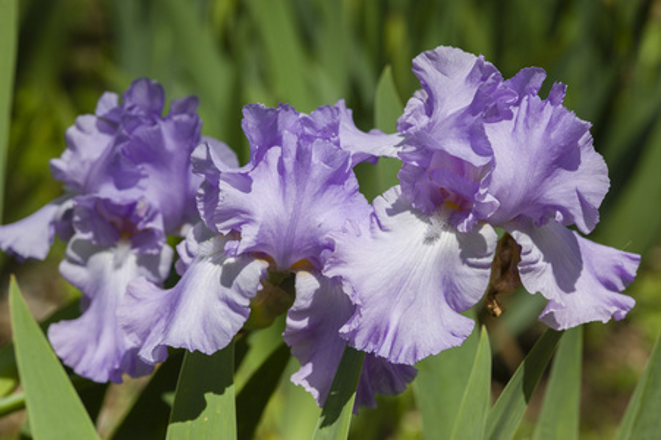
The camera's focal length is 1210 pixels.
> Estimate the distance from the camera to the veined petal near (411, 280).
approximately 53.0 cm
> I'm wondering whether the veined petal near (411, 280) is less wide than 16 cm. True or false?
true
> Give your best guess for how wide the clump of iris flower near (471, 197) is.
approximately 12.3 cm
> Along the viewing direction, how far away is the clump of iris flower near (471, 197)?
approximately 55.1 cm
